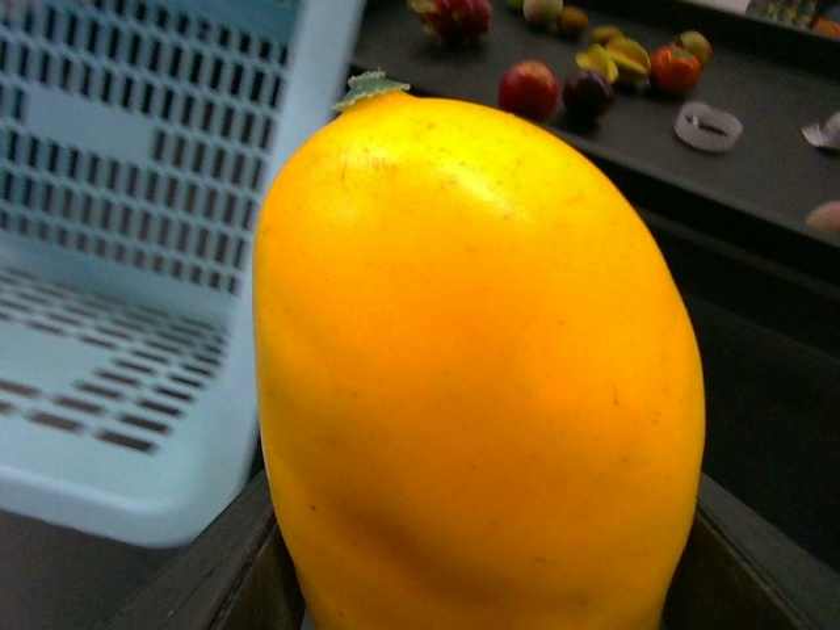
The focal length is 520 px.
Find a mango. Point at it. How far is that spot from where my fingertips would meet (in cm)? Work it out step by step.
Where the fingertips would meet: at (461, 439), depth ≈ 10.0 cm
Mango: at (473, 356), depth ≈ 5.7 cm
Forward = object depth - fingertip depth = 5.7 - 10.0 = -4.3 cm
Right of the fingertips ≈ -0.2 cm
Down from the fingertips ≈ -1.9 cm
Distance = √(forward² + right² + down²) = √((-4.3)² + (-0.2)² + (-1.9)²) = 4.7 cm
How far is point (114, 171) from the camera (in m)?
0.362
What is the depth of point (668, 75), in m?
0.901
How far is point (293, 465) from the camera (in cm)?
6.5
